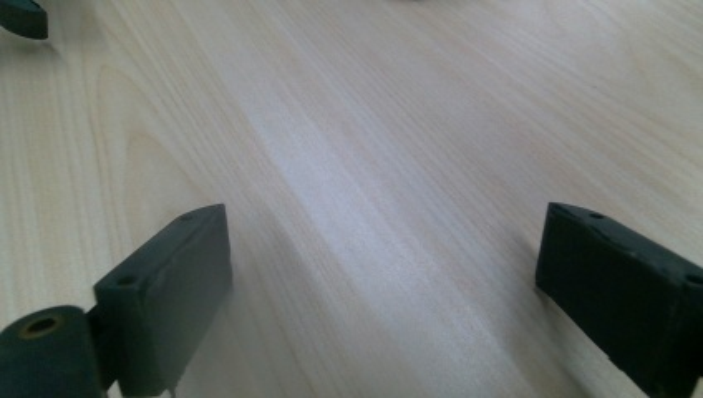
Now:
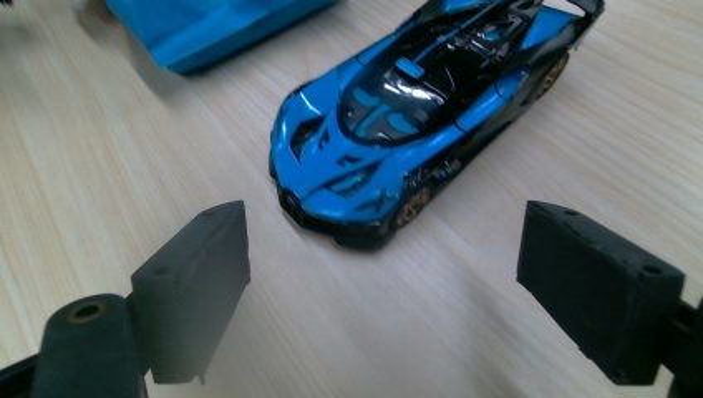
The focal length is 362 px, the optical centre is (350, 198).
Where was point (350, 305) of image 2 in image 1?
[400, 30]
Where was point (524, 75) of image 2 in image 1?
out of view
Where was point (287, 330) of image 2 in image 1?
[348, 39]
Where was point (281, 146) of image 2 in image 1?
out of view
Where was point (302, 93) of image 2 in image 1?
out of view
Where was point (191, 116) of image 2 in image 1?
out of view
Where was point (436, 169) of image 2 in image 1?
out of view
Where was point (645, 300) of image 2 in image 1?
on the gripper
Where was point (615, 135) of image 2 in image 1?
out of view
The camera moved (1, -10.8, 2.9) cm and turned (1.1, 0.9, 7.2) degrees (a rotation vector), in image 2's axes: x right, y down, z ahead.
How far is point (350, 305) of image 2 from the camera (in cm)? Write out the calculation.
Match in image 1: (400, 30)
Lens distortion: small
Without the rotation = (400, 30) rotated by (-1.1, -0.9, -7.2) degrees = (373, 34)
Shift in y = 34 - 305 = -271 px
Pixels from centre = 34 - 198 = -164 px
Depth = (focal length * move down - pixels from centre * move ahead) / shift = (362 * (-10.8) - (-164) * 2.9) / (-271) = (-3909.6 - (-475.6)) / (-271) = -3434 / (-271) = 12.7 cm
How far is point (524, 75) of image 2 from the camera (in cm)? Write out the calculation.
Match in image 1: out of view, so can't triangulate
Estimated depth ≈ 13.8 cm
